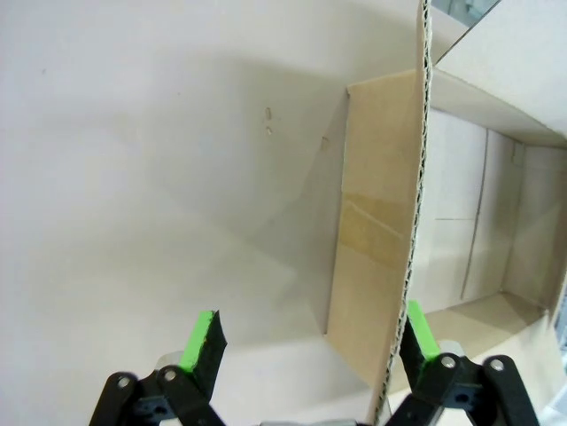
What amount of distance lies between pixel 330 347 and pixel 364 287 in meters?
0.129

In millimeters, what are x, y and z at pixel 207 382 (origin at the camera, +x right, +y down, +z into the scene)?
(-29, 63, 110)

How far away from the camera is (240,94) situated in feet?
0.814

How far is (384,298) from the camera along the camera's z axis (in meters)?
0.212

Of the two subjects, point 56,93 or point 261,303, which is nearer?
point 56,93

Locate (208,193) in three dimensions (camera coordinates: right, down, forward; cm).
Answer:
(-6.1, -2.0, 25.5)

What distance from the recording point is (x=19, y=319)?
0.207 m

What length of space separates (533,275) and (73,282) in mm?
564

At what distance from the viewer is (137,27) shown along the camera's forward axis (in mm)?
206

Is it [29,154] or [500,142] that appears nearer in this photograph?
[29,154]

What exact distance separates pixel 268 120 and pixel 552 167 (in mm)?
406

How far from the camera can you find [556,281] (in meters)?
0.319

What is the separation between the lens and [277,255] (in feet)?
0.943

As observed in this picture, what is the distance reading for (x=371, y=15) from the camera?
27.6cm

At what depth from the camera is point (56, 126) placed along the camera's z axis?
198 mm

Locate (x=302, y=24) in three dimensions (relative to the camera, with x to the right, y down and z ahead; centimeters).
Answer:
(1.7, -17.4, 25.3)

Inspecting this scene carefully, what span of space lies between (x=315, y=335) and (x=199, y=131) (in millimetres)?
229

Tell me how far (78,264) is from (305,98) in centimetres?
23.9

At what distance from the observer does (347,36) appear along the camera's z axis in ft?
0.891

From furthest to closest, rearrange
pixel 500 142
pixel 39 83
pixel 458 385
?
pixel 500 142 > pixel 39 83 > pixel 458 385

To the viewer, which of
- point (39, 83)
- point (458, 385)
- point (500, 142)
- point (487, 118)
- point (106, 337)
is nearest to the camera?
point (458, 385)

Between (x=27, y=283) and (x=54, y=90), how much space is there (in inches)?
6.34

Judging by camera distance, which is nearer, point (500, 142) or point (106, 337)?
point (106, 337)
